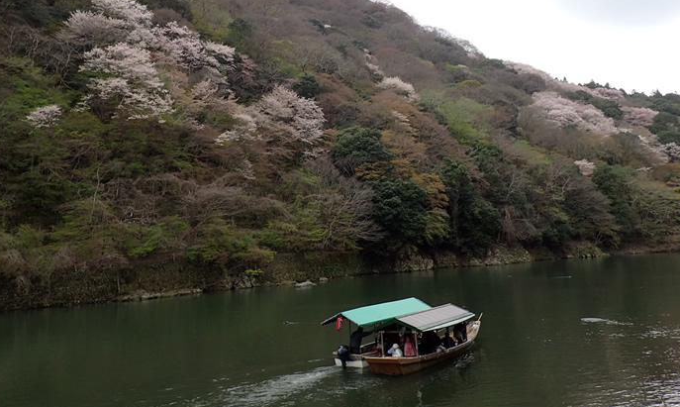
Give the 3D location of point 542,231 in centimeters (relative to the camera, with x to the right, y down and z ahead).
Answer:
(1942, 265, 4886)

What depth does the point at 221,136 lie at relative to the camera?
115ft

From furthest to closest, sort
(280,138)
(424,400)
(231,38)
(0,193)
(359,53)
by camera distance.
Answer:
1. (359,53)
2. (231,38)
3. (280,138)
4. (0,193)
5. (424,400)

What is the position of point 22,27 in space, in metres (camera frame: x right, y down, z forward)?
(-20.72, -11.49, 32.55)

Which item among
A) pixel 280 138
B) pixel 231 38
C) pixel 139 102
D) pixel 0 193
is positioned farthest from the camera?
pixel 231 38

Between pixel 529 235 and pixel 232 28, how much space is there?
35313 millimetres

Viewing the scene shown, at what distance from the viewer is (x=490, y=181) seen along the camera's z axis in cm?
4848

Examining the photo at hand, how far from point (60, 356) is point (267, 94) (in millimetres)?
33119

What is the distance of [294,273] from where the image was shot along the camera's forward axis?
34.4m

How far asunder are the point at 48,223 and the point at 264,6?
189 ft

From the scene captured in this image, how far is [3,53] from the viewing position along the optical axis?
101 ft

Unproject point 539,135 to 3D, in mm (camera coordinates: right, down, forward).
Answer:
(25742, -8805, 65631)

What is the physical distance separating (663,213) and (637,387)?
51.8 metres

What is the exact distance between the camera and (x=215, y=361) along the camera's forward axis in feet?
48.0

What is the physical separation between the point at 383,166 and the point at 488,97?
1595 inches

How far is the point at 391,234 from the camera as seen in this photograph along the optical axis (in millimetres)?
38877

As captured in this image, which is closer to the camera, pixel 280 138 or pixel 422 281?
pixel 422 281

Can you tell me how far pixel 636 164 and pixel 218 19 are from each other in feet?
176

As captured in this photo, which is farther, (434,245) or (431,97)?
(431,97)

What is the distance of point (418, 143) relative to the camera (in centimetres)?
4780

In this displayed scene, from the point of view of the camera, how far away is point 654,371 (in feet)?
42.2

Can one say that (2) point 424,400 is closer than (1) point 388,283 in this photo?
Yes

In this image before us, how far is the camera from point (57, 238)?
82.9 ft
